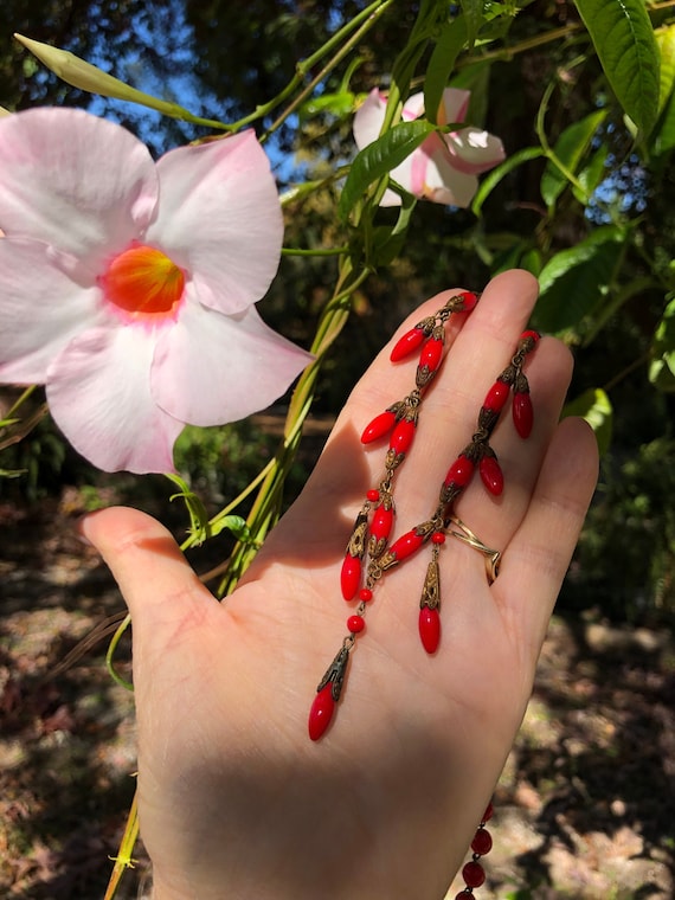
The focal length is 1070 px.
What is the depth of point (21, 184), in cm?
19.5
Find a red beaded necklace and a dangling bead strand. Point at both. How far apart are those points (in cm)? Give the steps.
Red beaded necklace: pixel (437, 524), depth ≈ 29.9 cm
Dangling bead strand: pixel (384, 505), depth ≈ 29.4 cm
Gap in the image plane ≈ 1.6 cm
Depth gap = 29.9 − 29.4 = 0.5 cm
Total distance = √(gap in the image plane² + depth gap²) = √(1.6² + 0.5²) = 1.7 cm
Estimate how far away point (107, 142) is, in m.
0.194
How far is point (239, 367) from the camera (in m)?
0.201
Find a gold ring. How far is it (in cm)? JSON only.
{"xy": [479, 546], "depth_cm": 30.4}
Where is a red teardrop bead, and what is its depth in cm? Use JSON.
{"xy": [321, 712], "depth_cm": 27.4}
